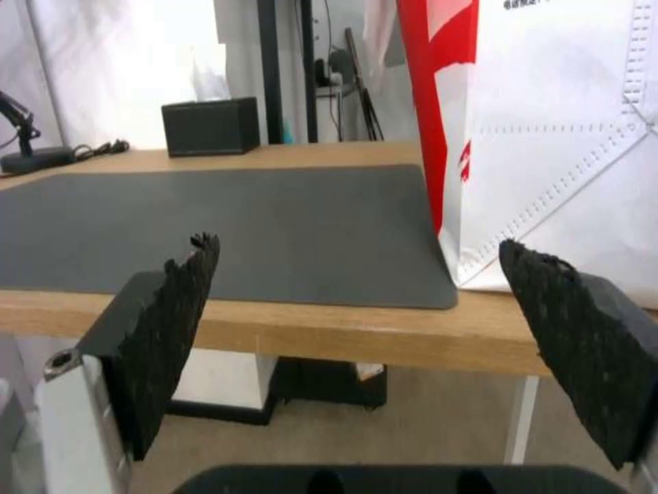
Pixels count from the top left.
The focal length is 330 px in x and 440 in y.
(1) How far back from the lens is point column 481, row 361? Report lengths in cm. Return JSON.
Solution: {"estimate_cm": 23.0}
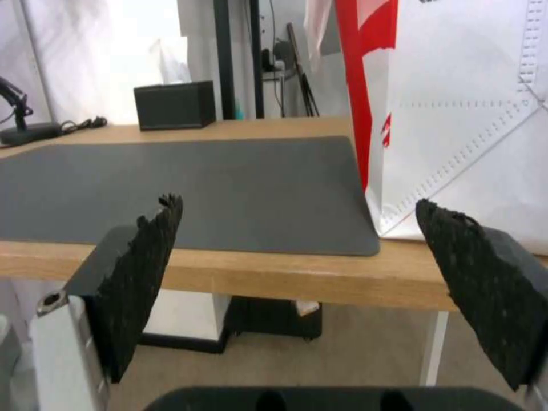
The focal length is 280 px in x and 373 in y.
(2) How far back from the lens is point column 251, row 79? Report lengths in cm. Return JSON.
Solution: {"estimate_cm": 156.1}
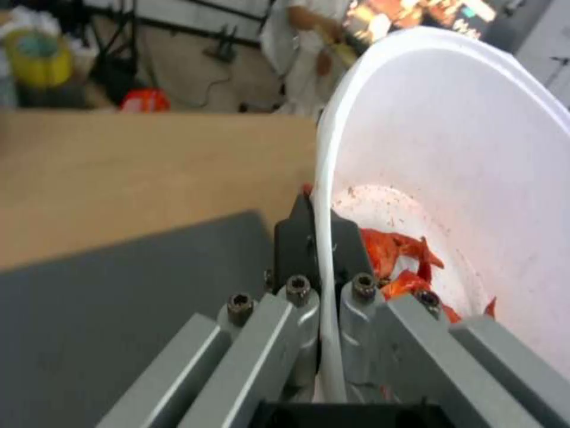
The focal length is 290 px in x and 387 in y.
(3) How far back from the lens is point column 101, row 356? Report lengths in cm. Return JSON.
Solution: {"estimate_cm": 34.3}
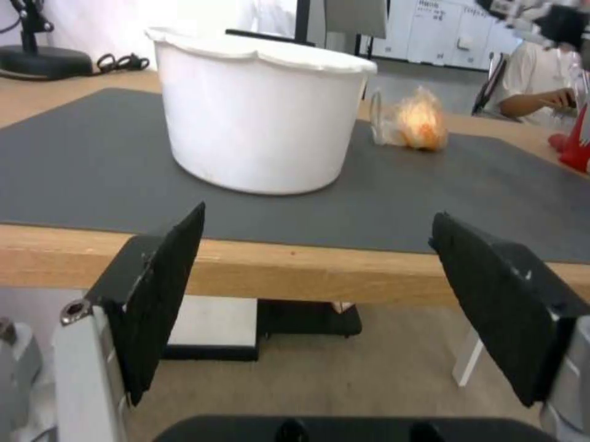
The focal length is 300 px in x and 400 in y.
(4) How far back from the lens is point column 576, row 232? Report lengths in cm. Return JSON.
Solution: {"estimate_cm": 31.4}
